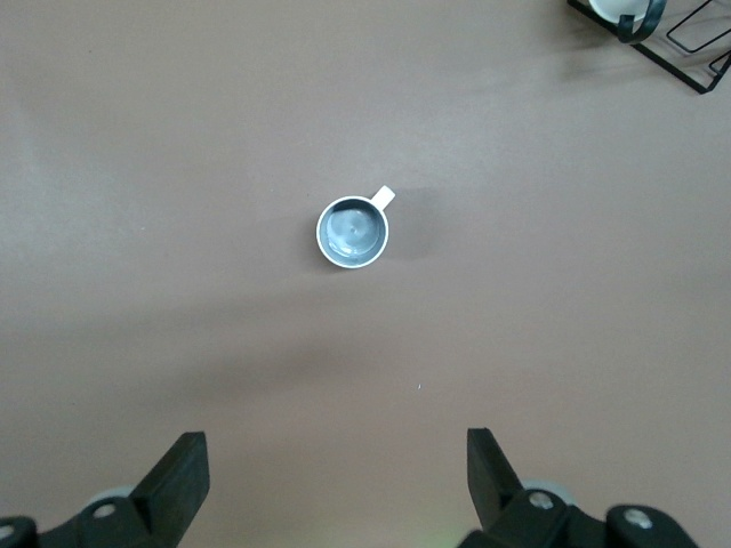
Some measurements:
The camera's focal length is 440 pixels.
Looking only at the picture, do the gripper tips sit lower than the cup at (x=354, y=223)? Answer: yes
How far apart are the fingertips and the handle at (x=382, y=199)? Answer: 449mm
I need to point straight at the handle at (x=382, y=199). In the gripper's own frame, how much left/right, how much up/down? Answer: 33mm right, 111mm up
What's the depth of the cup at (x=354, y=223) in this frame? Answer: 583mm
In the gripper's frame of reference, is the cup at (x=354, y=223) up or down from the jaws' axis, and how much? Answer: 80mm up
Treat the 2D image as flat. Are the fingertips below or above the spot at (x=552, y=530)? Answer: above
